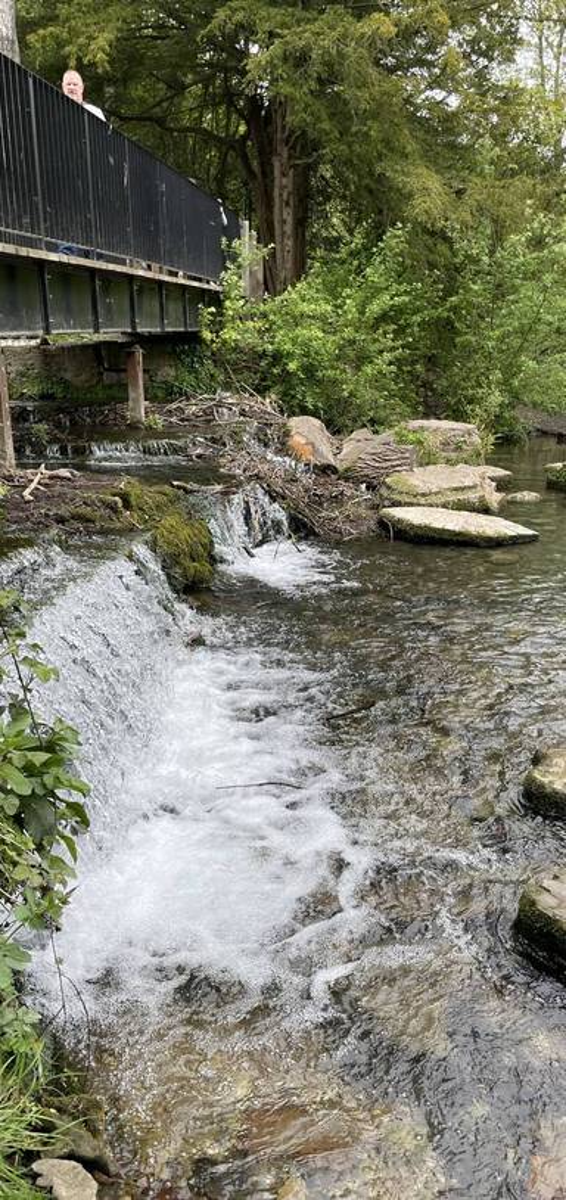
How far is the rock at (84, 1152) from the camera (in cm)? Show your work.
Endpoints: (62, 1148), (117, 1171)
True span ≈ 17.9 cm
Span in pixels = √((117 − 62)² + (1171 − 1148)²) = 60 px
Focal length ≈ 880 px
Depth = focal length × true span / span in pixels = 880 × 17.9 / 60 = 262.5 cm
